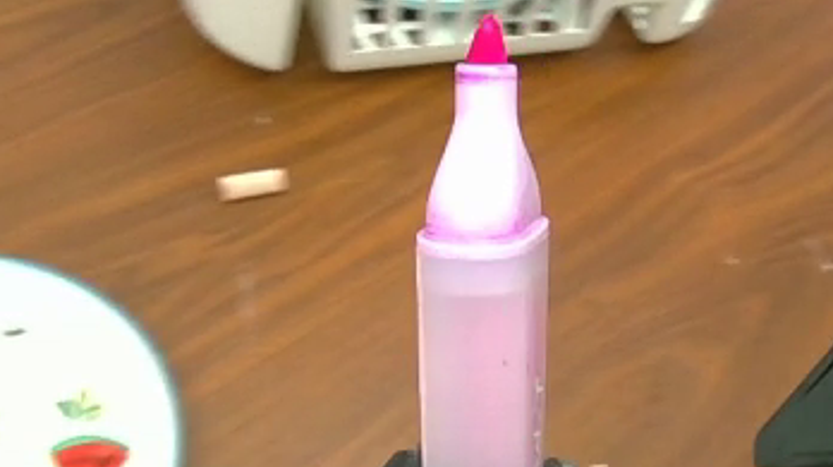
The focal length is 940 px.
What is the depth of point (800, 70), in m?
0.660
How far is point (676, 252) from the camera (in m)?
0.546
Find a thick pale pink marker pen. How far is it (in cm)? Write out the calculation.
Position in the image: (482, 245)
Endpoints: (422, 398), (542, 398)
Apparent size = 542 − 422 = 120 px
Physical size ≈ 1.5 cm
Distance = focal length × physical size ÷ apparent size = 940 × 1.5 ÷ 120 = 11.8 cm
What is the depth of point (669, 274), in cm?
53.6
